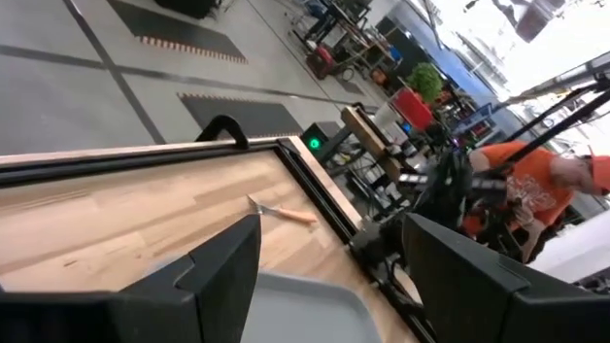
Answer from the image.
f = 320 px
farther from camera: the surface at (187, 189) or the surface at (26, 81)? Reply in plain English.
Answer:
As for the surface at (187, 189) and the surface at (26, 81), the farther away is the surface at (26, 81).
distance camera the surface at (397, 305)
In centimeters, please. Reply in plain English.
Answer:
Seen from the camera, the surface at (397, 305) lies at a depth of 74 cm.
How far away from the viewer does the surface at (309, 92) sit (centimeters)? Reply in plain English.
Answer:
The range from the camera to the surface at (309, 92) is 462 cm.
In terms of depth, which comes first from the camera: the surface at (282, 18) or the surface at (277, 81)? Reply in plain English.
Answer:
In the depth comparison of the surface at (282, 18) and the surface at (277, 81), the closer one is the surface at (277, 81).
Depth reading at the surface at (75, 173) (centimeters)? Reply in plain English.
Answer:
Seen from the camera, the surface at (75, 173) lies at a depth of 40 cm.
